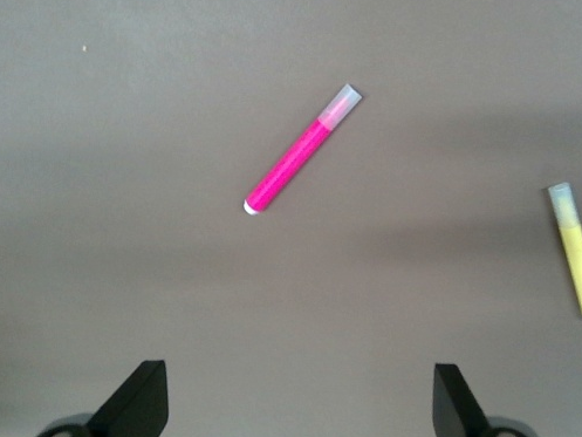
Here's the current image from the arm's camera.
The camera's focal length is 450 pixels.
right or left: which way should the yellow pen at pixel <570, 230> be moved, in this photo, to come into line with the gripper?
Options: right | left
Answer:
left
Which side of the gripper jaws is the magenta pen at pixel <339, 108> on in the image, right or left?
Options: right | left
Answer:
right
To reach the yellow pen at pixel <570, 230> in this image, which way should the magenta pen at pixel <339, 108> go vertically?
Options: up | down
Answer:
down
